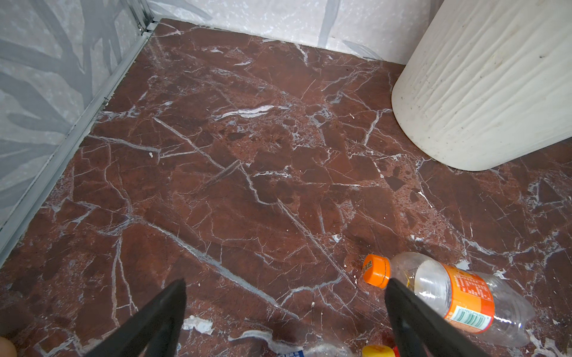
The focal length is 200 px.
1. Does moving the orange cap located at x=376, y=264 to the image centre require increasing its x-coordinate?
no
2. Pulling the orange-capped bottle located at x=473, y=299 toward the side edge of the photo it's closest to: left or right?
right
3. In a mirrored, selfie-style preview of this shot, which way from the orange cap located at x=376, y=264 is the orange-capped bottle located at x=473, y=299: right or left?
left
